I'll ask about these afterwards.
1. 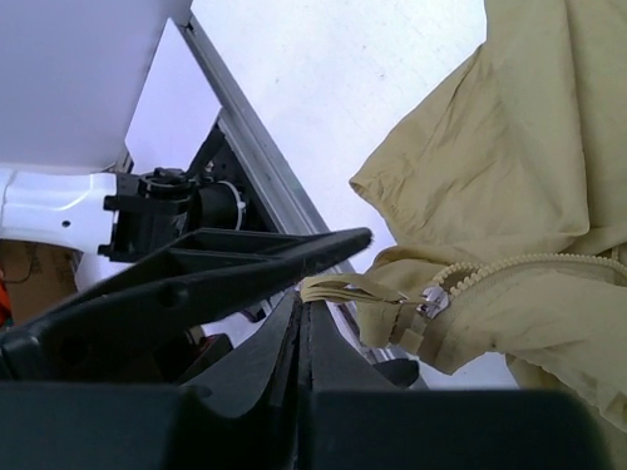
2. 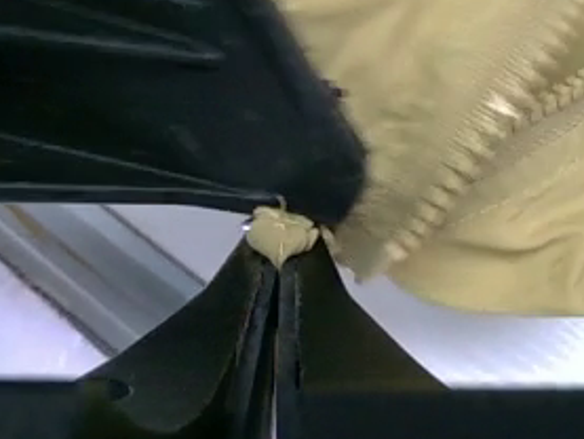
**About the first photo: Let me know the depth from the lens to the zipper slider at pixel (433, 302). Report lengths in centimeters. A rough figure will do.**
About 18 cm

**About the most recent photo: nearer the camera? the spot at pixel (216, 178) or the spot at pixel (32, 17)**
The spot at pixel (32, 17)

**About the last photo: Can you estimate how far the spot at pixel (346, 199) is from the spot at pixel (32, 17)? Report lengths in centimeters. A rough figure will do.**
About 6 cm

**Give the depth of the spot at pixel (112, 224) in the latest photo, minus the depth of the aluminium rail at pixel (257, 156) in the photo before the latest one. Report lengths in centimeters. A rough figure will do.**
-24 cm

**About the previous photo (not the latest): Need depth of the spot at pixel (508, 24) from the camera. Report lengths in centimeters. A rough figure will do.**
About 29 cm

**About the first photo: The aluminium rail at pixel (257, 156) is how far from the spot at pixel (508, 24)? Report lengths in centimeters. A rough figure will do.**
About 31 cm

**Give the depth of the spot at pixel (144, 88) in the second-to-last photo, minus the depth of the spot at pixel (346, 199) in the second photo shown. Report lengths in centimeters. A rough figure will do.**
59 cm

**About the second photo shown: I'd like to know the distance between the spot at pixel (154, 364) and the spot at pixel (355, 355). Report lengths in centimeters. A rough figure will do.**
About 2 cm

